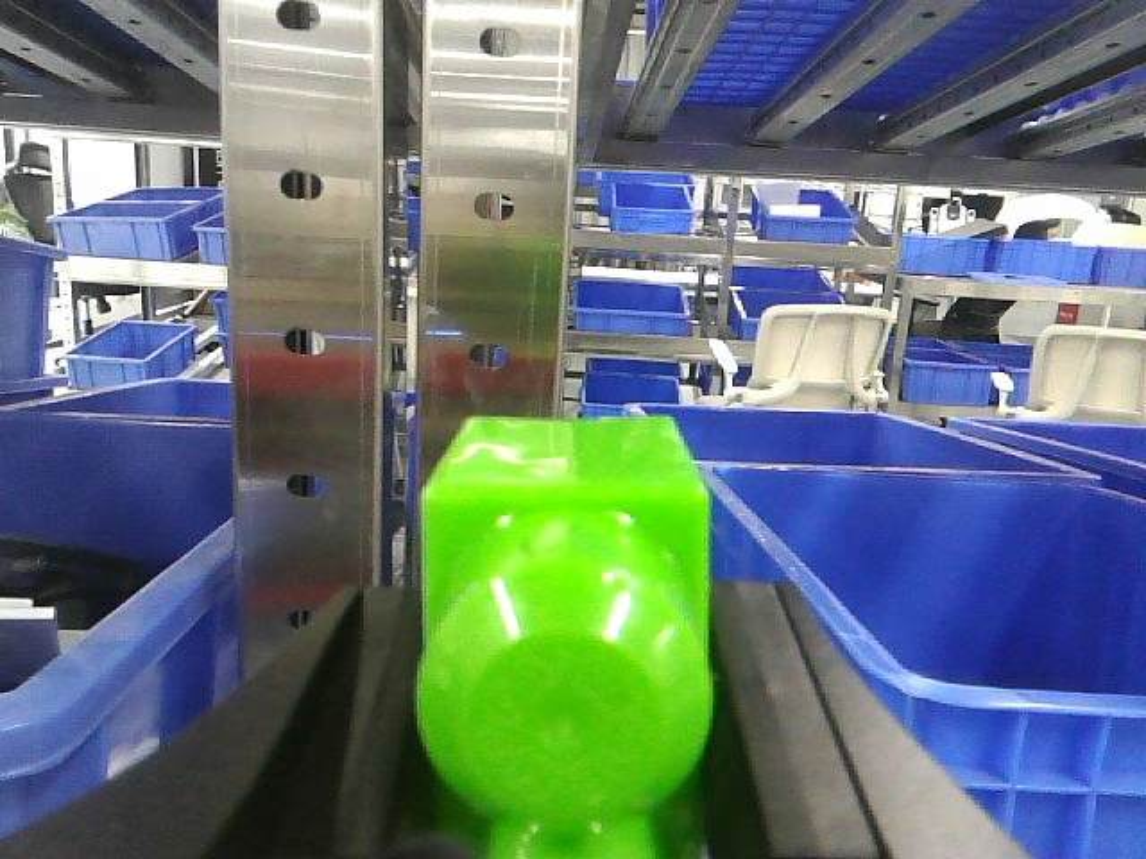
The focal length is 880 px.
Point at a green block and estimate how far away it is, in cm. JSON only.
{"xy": [564, 518], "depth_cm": 9.5}
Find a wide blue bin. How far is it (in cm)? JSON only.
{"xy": [930, 591], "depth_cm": 67.2}
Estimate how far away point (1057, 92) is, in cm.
82.9
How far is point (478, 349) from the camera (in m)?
0.27
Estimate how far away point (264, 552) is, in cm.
28.2
